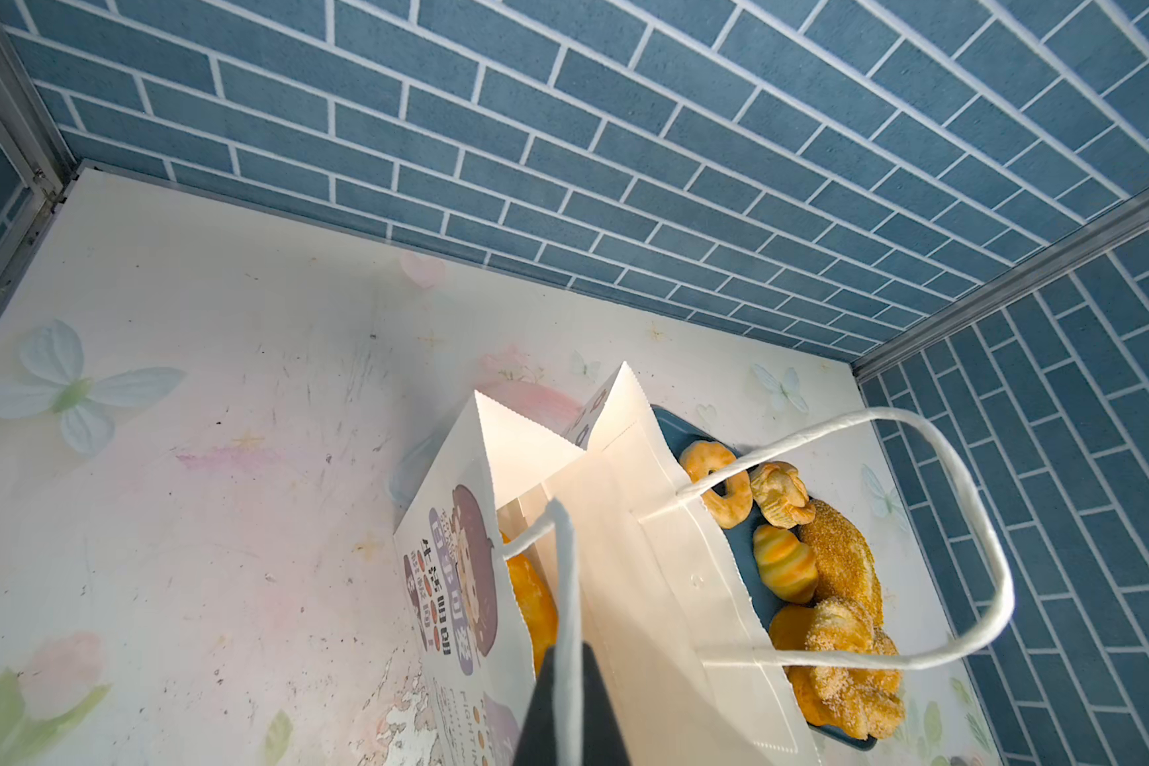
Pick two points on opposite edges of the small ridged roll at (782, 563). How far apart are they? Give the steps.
Real span ≈ 6.5 cm
Edge pixels: (759, 570), (813, 556)
Span in the image = √((813 - 759)² + (570 - 556)²) = 56 px
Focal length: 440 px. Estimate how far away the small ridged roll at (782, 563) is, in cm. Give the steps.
Distance = focal length × real span / span in the image = 440 × 6.5 / 56 = 51.1 cm
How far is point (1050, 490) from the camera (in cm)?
65.4
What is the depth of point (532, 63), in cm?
40.0
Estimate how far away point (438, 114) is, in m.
0.43
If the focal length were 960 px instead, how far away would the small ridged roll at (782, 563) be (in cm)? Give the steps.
Distance = focal length × real span / span in the image = 960 × 6.5 / 56 = 111.4 cm
